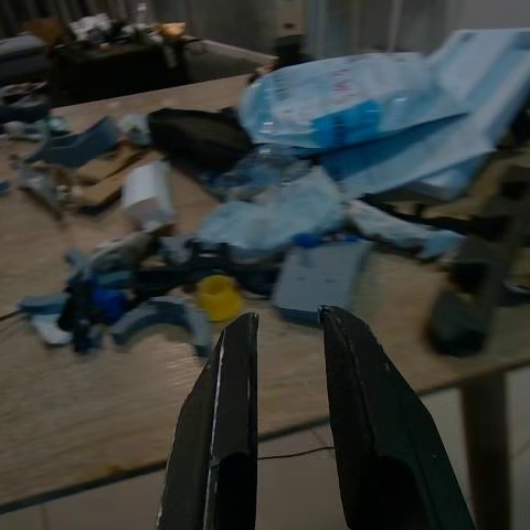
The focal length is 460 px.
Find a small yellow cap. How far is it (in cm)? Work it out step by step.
Pixel: (219, 297)
Endpoints: (202, 306), (235, 290)
Span in pixels = √((235 - 202)² + (306 - 290)²) = 37 px
Actual span ≈ 2.5 cm
Distance = focal length · actual span / span in pixels = 460 · 2.5 / 37 = 31.1 cm
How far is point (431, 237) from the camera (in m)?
0.323
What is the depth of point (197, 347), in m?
0.273
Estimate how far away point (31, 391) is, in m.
0.268
